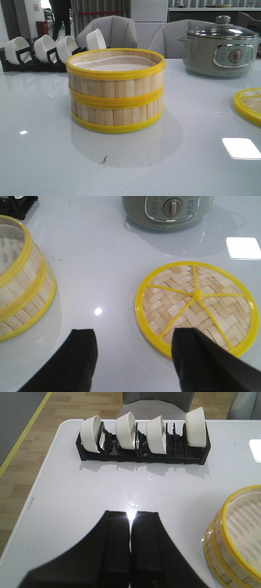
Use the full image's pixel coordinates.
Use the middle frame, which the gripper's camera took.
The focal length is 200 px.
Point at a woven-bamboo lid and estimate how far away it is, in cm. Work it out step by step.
Pixel: (196, 306)
Edges: (135, 311), (257, 307)
Size in the image = sqrt((257 - 135)^2 + (311 - 307)^2) = 122 px
True size ≈ 21.8 cm
Distance from the camera = focal length * true size / size in the image = 200 * 21.8 / 122 = 35.7 cm
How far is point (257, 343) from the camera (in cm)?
34.3
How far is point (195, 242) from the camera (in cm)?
50.5
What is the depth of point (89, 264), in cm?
47.9
